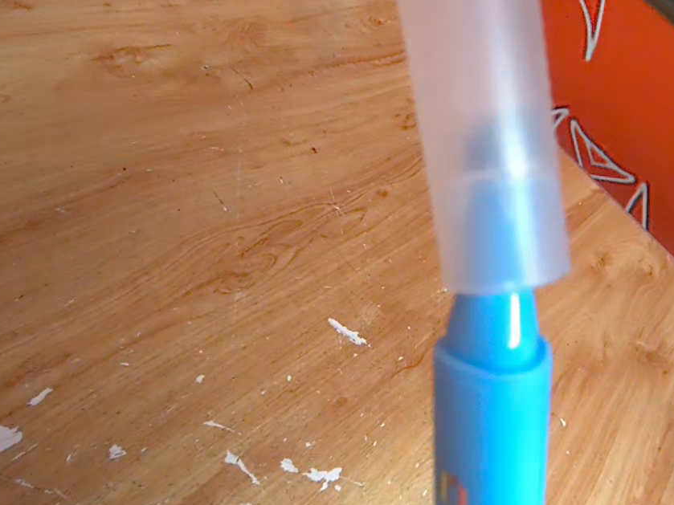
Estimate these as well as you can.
1. From where this photo was taken, how far away is the surface at (6,164)? No need to be exact.
Close to 37cm.
2. distance from camera to the surface at (163,76)? No need to be exact.
It's about 46cm away.
3. For this photo, is the surface at (365,421) or the surface at (50,142) closer to the camera?
I'd say the surface at (365,421).
4. I need to know: is the surface at (164,383) over 46cm from the camera? Return a boolean.
False
5. Range to the surface at (76,292)? No need to be exact.
It's 33cm away.
6. If I'm looking through this camera, how far away is the surface at (108,382)? No need to be exact.
31cm.
